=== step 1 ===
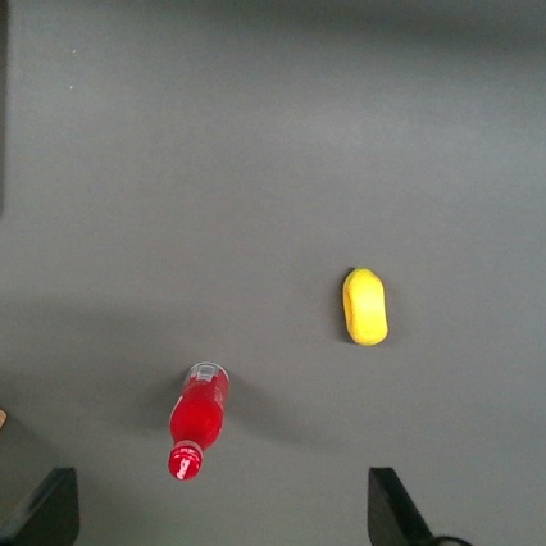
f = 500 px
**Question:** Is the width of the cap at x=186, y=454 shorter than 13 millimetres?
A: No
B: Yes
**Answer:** A

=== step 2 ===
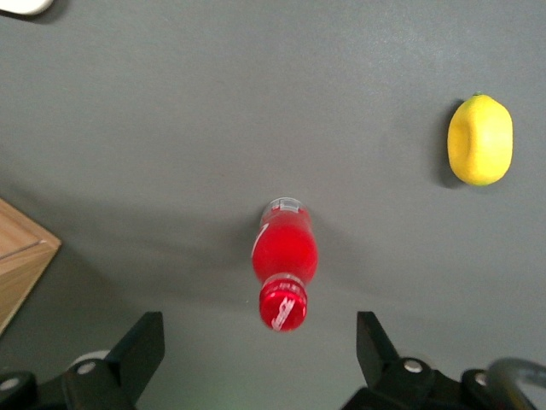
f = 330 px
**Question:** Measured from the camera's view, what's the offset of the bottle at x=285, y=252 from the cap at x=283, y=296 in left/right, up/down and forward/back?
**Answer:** 2 millimetres to the right, 18 millimetres up, 51 millimetres forward.

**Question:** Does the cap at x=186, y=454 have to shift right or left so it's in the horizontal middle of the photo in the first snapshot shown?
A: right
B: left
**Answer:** A

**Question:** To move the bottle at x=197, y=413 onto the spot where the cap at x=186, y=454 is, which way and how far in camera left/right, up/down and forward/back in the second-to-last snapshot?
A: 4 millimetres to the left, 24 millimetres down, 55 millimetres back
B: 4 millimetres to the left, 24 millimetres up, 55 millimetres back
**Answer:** A

